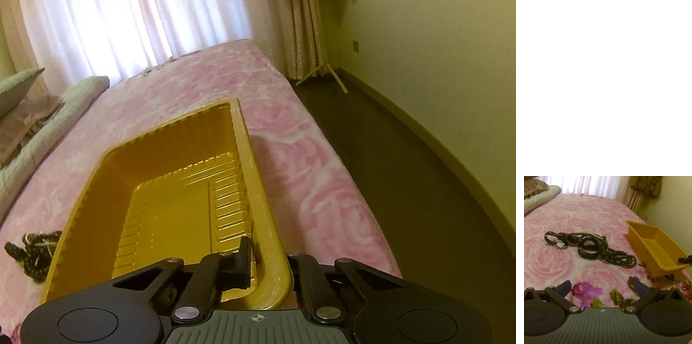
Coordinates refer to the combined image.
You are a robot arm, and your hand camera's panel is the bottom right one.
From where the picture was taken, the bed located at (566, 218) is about 0.392 m away.
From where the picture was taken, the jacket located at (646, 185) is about 1.288 m away.
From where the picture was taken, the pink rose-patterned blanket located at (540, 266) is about 0.180 m away.
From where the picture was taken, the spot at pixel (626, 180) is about 1.361 m away.
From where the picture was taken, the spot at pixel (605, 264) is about 0.244 m away.
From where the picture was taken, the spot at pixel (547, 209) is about 0.447 m away.
